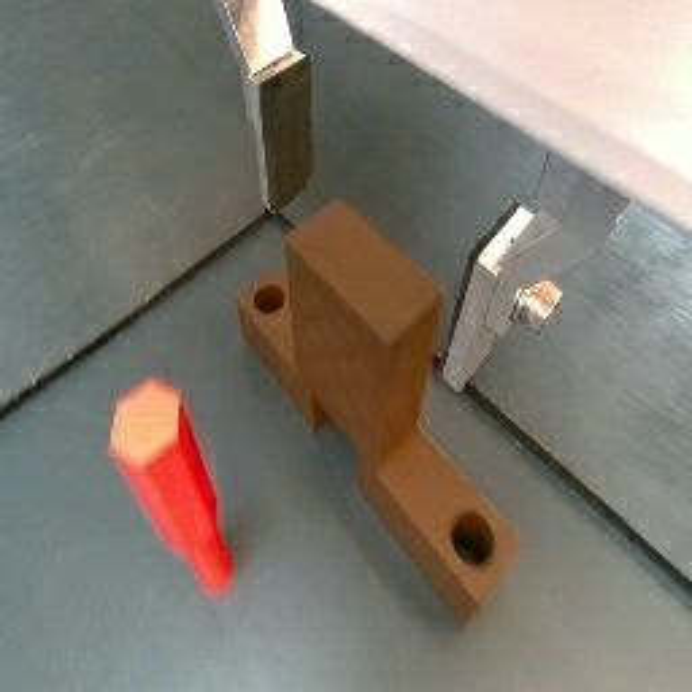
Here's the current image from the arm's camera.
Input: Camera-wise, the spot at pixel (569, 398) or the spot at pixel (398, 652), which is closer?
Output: the spot at pixel (398, 652)
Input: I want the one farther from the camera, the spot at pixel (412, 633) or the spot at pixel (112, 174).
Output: the spot at pixel (112, 174)
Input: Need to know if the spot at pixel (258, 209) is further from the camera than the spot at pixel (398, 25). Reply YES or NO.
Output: YES
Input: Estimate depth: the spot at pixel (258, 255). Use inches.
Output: 12.6 inches
